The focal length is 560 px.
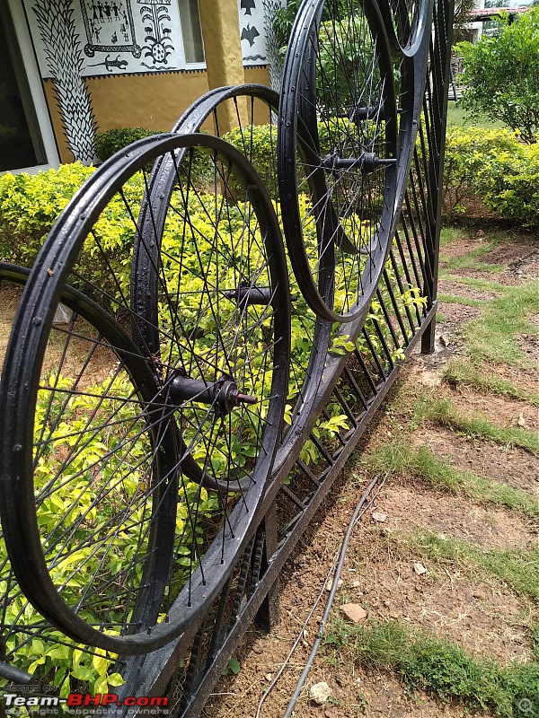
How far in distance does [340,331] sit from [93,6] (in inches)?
301

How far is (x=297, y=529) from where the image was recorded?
6.64 feet

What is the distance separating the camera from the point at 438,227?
11.9 ft

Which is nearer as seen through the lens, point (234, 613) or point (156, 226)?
point (156, 226)

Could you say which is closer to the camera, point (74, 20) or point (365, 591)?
point (365, 591)

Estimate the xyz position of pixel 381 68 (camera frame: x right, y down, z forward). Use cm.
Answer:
(44, -116, 221)

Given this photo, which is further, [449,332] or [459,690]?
[449,332]

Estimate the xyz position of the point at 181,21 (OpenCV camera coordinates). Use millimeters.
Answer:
(-1398, -5385, 8875)

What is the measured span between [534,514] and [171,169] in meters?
2.13

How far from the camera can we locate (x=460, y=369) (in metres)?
3.50

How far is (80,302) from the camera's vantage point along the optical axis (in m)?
1.16

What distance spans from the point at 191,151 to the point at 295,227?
42 centimetres

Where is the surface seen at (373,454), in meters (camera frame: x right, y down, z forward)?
(0.54, 0.49, 2.87)

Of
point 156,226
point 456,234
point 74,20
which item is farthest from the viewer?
point 74,20

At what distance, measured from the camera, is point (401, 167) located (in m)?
2.74

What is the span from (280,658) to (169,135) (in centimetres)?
172

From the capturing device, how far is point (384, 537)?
238 centimetres

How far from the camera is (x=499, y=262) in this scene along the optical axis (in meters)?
5.49

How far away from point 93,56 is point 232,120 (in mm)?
2143

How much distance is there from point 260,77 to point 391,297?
909cm

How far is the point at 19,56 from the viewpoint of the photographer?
7160 millimetres

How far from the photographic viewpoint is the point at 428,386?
3.41 meters

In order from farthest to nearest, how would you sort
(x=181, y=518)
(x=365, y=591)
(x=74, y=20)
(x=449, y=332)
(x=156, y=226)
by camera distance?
(x=74, y=20), (x=449, y=332), (x=365, y=591), (x=181, y=518), (x=156, y=226)
